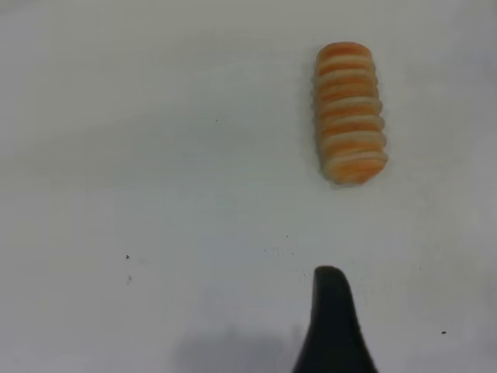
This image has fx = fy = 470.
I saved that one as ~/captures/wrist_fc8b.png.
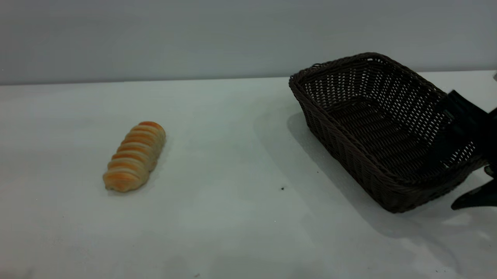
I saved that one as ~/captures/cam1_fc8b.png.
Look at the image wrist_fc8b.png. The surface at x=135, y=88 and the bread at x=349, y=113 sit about 22.6 centimeters from each other.
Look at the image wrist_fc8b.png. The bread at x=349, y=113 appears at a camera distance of 45.3 centimeters.
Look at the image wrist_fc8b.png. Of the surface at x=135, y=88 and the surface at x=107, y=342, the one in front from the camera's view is the surface at x=107, y=342.
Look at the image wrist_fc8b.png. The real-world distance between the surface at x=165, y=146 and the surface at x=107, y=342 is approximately 19.5 centimeters.
